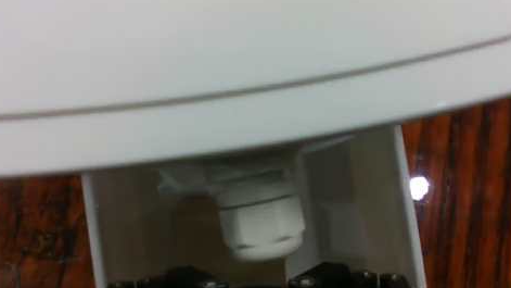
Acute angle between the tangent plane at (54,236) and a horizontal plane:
0 degrees
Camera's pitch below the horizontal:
87 degrees
